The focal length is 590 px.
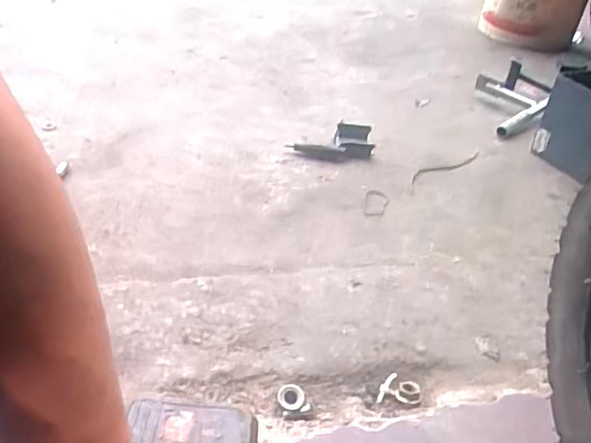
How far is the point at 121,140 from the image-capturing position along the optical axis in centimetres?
115.4

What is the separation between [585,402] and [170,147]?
793 millimetres

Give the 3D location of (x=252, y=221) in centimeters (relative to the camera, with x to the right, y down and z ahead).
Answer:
(-6.5, 0.1, 90.6)

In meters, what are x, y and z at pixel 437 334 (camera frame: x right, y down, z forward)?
(0.163, 0.130, 0.676)

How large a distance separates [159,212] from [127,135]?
27.8cm

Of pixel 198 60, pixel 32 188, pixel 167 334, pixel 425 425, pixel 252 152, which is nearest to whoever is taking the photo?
pixel 32 188

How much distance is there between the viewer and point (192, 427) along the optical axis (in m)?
0.463

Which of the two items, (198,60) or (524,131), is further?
(198,60)

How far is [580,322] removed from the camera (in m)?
0.468

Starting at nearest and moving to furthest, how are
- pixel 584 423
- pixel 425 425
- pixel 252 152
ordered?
pixel 584 423 → pixel 425 425 → pixel 252 152

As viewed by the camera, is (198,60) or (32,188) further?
(198,60)

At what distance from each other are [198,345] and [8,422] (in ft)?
1.373

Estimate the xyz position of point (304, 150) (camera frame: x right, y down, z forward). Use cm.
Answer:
(1.5, -12.9, 107.4)

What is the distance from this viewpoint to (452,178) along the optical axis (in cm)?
103.1

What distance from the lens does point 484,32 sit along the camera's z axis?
5.324 feet

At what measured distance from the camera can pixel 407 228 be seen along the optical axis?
0.905 m

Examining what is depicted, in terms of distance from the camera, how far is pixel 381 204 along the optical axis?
0.962 m

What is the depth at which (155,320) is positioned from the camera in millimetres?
691

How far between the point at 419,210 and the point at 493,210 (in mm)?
130

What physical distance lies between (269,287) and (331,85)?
704 millimetres

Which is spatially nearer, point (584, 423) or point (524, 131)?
point (584, 423)

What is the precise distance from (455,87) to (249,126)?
1.602 feet

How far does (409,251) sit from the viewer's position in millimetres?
856
